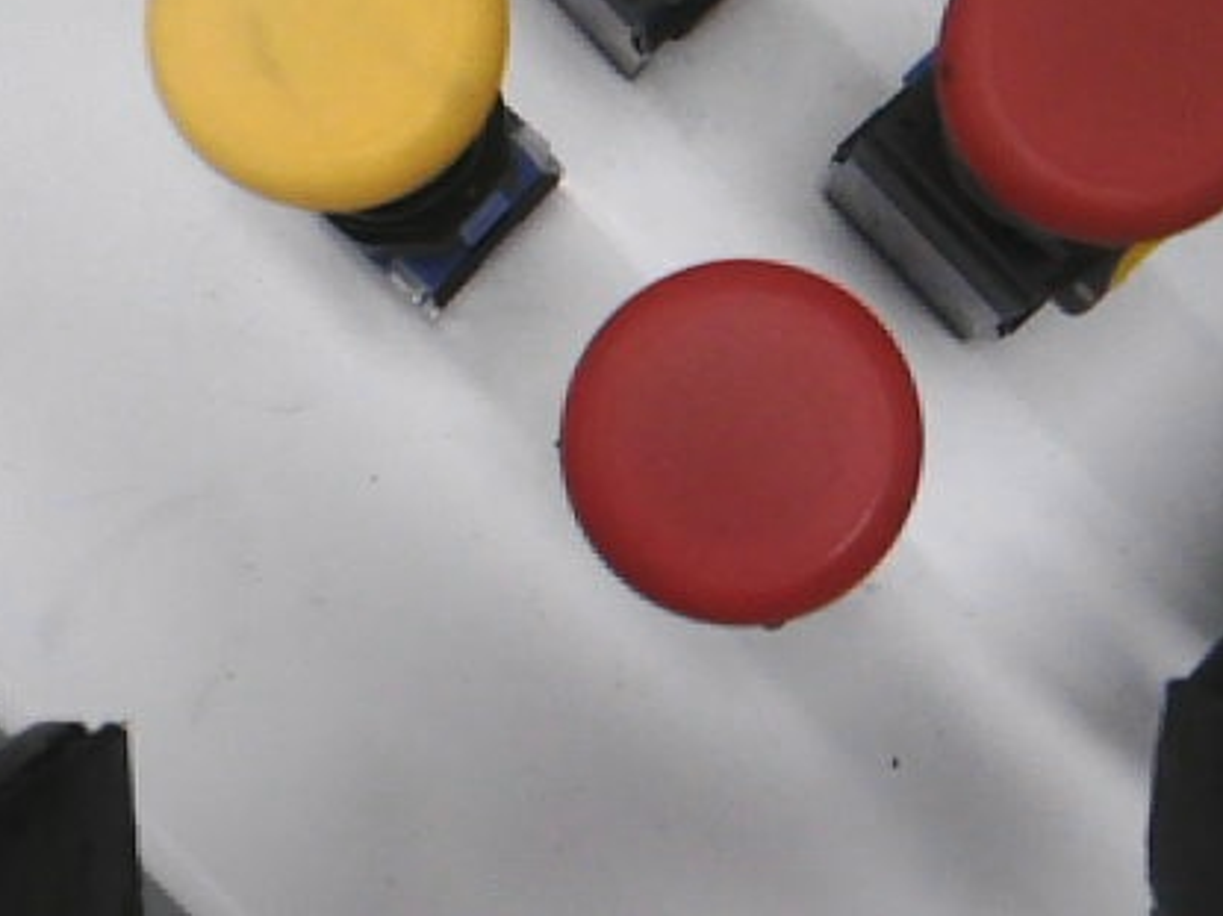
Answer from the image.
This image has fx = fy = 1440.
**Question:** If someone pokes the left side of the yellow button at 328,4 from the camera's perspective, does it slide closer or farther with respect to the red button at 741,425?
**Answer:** closer

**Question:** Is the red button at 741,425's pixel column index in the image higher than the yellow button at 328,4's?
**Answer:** yes

